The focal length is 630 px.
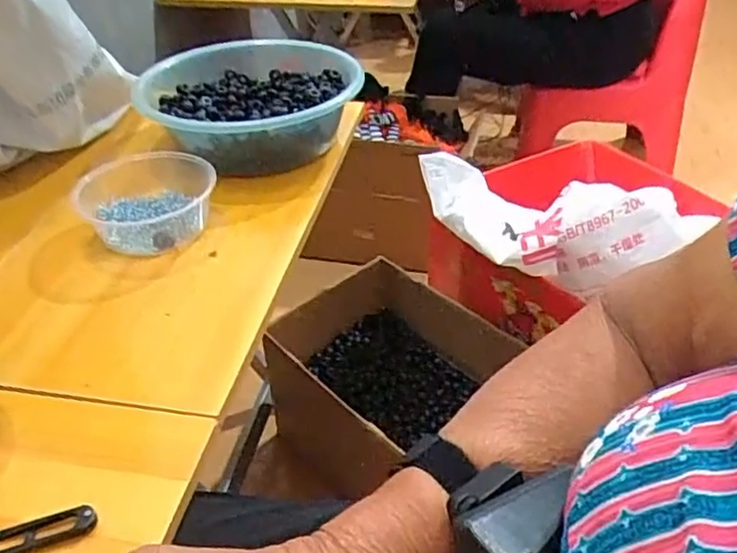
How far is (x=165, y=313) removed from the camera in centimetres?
57.6

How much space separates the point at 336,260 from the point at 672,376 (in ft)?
3.807

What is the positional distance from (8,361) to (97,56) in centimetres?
40.3

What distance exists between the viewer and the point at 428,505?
0.262 m

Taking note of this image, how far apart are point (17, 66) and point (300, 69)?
1.139 feet

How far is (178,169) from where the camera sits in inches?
28.29

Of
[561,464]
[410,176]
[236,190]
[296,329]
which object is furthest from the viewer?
[410,176]

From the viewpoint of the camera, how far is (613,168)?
121.4 centimetres

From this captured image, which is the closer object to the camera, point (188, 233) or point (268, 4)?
point (188, 233)

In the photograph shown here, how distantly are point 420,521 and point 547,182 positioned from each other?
1.015m

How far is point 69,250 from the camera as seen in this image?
2.085 feet

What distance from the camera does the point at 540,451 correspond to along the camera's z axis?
0.927 ft

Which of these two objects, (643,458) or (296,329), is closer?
(643,458)

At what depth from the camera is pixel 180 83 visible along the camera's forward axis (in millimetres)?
817

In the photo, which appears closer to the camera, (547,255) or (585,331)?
(585,331)

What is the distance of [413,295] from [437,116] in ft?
1.990

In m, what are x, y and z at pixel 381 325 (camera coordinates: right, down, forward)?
(0.022, 0.081, 1.048)

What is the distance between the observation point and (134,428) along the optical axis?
0.470 metres

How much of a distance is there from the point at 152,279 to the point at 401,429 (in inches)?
18.84

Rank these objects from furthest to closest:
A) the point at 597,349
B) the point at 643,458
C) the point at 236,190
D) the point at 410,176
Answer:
1. the point at 410,176
2. the point at 236,190
3. the point at 597,349
4. the point at 643,458

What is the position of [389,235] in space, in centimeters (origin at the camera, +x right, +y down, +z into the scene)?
(4.6, -8.9, 137.2)

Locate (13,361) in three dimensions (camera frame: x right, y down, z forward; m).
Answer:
(-0.312, 0.075, 0.553)

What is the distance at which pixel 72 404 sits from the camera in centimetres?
48.5
